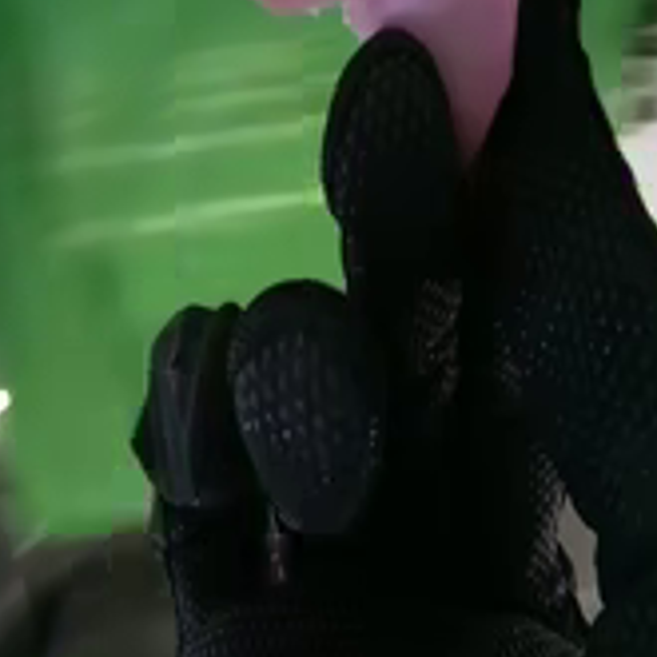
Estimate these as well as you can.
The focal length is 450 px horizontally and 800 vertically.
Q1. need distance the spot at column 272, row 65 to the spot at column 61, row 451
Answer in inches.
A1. Roughly 34.5 in.

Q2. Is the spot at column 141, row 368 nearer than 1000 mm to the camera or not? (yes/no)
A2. No

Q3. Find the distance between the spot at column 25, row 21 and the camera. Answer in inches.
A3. Approximately 44.1 in.

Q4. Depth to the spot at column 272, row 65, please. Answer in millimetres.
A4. Looks like 1198 mm.

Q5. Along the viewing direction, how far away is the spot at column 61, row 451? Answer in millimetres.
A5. 1369 mm.

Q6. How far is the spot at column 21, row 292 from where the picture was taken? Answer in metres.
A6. 1.264 m or so.

